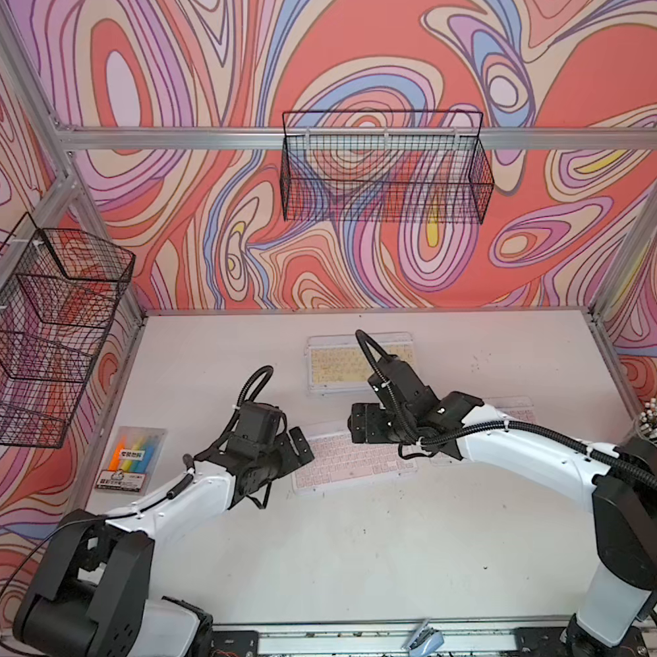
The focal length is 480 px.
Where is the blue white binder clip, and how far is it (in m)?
(426, 640), 0.749 m
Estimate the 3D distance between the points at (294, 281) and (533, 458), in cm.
80.2
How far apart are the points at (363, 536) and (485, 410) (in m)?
0.397
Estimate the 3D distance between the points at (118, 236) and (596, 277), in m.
1.141
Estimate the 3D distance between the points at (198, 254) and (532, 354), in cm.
82.2
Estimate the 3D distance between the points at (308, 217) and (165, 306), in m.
0.463
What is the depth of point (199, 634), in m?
0.660
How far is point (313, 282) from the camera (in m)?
1.203
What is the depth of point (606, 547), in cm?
49.1
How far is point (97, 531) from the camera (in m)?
0.470
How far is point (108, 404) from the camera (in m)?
1.116
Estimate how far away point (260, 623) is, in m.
0.782
